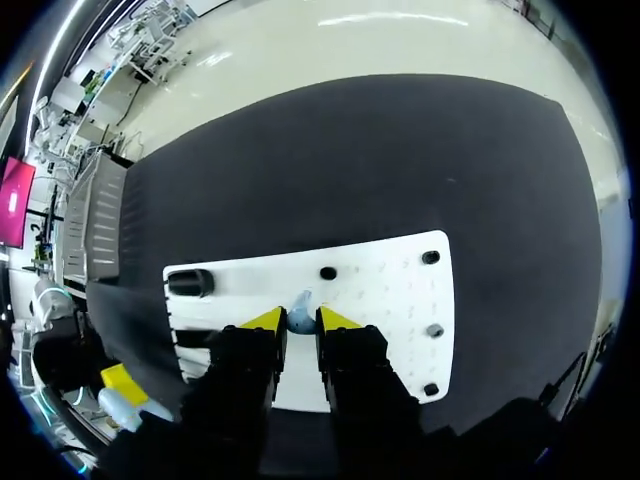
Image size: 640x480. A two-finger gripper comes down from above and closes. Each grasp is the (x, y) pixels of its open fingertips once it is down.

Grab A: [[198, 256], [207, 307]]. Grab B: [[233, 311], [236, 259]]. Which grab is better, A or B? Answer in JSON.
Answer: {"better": "A", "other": "misses"}

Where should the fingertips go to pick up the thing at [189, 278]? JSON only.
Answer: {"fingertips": [[196, 258], [200, 305]]}

